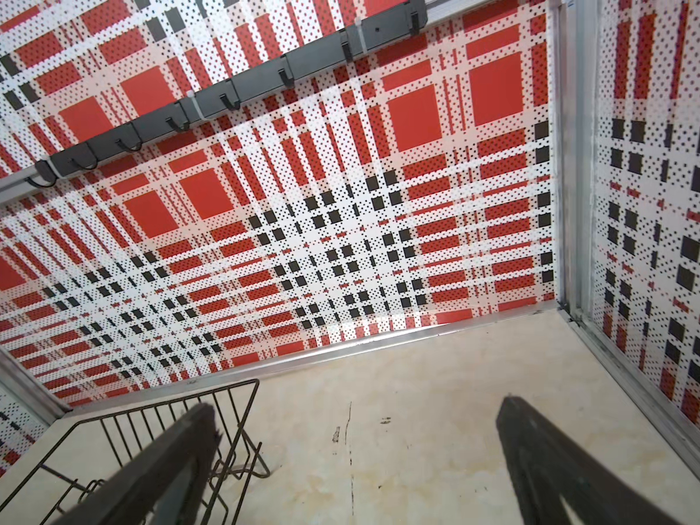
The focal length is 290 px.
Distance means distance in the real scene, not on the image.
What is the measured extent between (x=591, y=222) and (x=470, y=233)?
6.76 inches

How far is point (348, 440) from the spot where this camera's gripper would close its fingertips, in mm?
379

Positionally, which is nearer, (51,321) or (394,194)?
(394,194)

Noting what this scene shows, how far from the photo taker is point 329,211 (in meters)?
0.511

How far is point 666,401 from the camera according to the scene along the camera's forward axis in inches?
14.37

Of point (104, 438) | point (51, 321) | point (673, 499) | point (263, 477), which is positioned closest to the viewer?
point (673, 499)

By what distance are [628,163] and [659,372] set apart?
0.853ft

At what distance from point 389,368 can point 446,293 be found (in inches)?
6.85

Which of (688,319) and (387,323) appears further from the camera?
(387,323)

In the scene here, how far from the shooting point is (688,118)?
257 millimetres

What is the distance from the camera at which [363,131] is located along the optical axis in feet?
1.451

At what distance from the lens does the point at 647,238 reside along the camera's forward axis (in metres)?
0.339

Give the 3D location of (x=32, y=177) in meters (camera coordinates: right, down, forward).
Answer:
(-0.503, -0.127, 0.477)

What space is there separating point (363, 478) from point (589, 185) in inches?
19.13

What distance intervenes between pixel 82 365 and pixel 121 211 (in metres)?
0.433

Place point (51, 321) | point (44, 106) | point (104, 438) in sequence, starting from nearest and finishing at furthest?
1. point (44, 106)
2. point (104, 438)
3. point (51, 321)

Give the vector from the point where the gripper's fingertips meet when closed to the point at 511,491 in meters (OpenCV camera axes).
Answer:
(0.170, 0.179, 0.217)

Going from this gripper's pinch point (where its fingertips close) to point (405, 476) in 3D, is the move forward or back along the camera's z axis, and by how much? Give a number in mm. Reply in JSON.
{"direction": "forward", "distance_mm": 265}

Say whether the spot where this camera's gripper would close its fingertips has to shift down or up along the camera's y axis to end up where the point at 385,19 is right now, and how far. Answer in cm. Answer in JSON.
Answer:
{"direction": "up", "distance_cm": 31.9}

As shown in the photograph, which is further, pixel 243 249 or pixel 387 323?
pixel 387 323

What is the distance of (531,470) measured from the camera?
0.265ft

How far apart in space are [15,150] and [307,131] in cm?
47.8

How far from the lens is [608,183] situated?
0.384 meters

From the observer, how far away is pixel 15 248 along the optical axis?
576mm

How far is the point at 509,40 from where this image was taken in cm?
37.0

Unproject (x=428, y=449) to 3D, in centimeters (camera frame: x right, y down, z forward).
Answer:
(10.0, 22.3, 37.7)

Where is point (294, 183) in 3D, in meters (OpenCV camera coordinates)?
(-0.092, -0.123, 0.491)
